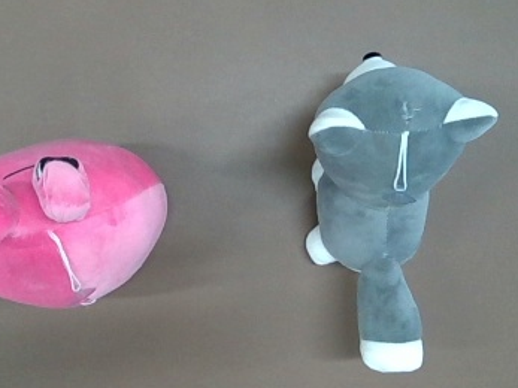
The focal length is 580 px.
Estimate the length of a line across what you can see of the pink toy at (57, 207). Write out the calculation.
True size ≈ 13.8 cm
Edge pixels: (57, 141), (57, 306)
Size in the image = 306 - 141 = 165 px
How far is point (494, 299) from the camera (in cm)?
59.3
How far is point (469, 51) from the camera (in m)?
0.575
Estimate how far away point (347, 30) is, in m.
0.576
